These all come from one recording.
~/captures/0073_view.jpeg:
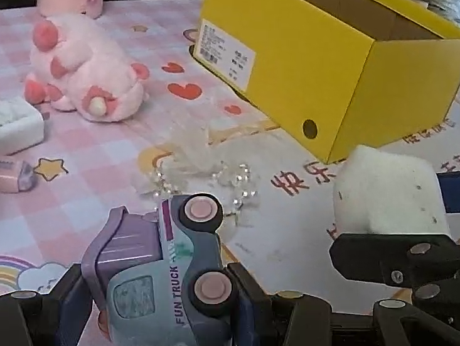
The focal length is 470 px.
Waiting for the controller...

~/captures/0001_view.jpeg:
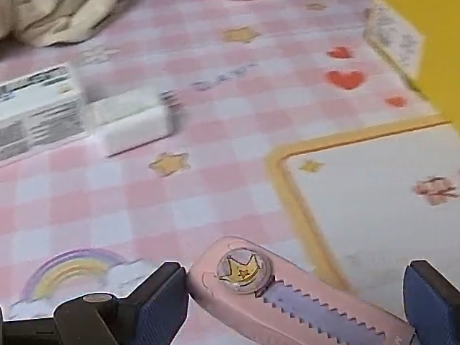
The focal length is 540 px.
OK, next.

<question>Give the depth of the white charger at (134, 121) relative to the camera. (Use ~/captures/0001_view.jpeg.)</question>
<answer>around 36.8 cm</answer>
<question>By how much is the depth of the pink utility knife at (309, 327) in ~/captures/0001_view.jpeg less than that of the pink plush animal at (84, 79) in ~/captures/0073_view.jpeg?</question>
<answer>22.5 cm</answer>
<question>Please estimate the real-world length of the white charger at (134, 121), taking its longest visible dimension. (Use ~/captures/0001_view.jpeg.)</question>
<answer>around 6.0 cm</answer>
